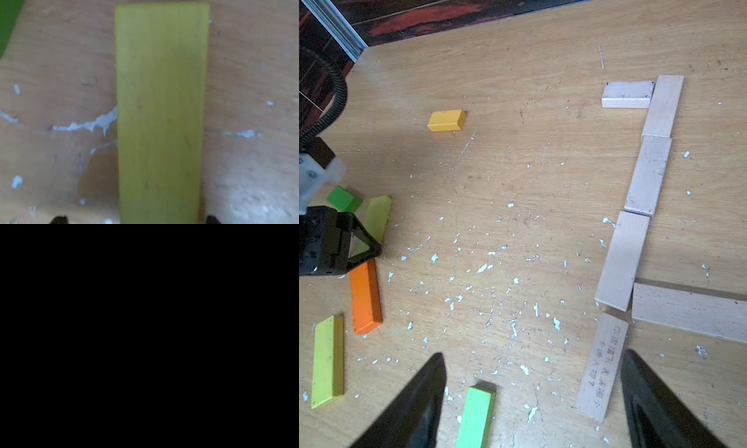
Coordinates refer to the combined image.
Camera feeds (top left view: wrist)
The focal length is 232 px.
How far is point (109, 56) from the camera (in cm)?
8.5
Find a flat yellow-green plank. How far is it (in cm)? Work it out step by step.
Location: (162, 131)
Endpoints: (117, 133), (202, 133)
Size in the image = 202 - 117 = 85 px
Actual size ≈ 2.7 cm
Distance from the camera = focal length · actual size / size in the image = 232 · 2.7 / 85 = 7.4 cm
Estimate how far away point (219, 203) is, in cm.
9.4
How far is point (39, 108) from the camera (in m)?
0.093
